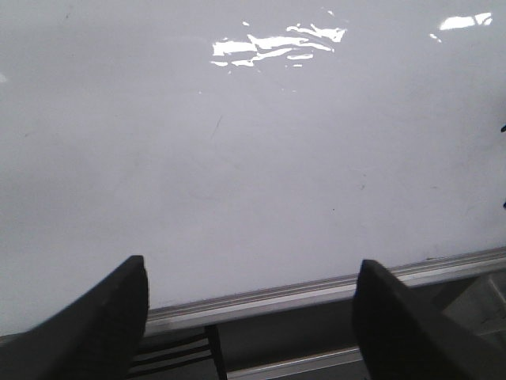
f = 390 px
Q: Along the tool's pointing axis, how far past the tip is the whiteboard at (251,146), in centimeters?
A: roughly 15.1 centimeters
